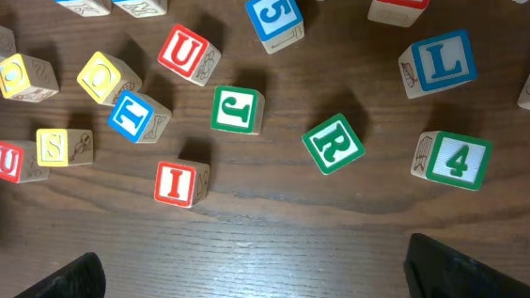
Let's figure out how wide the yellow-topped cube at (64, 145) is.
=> Close to 0.029 metres.
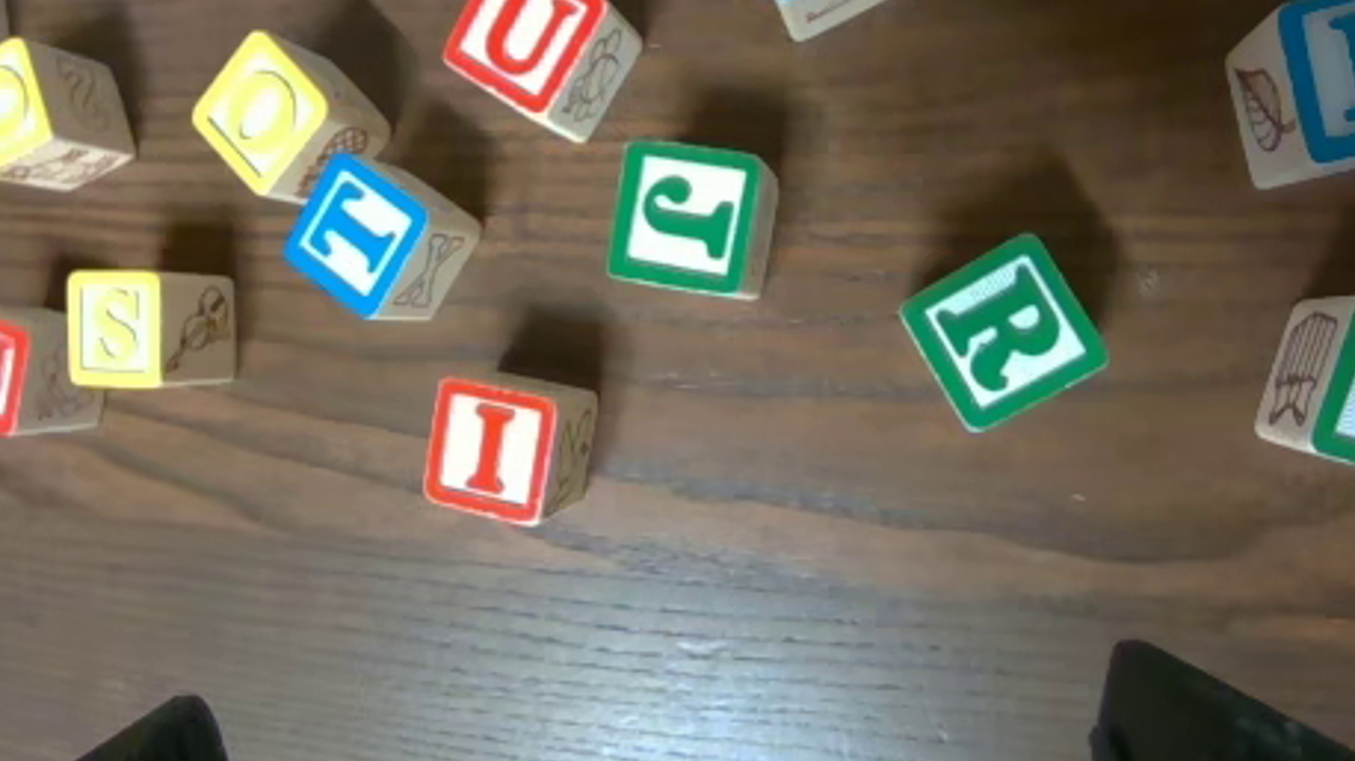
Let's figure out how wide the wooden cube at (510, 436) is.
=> Close to 0.039 metres.
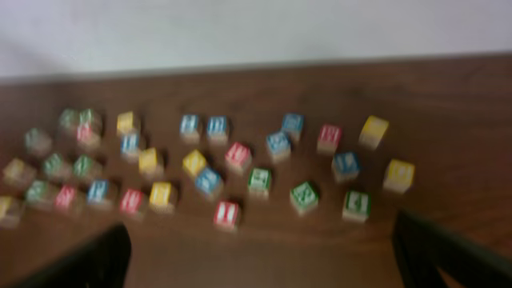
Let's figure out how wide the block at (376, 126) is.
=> Close to 0.031 metres.
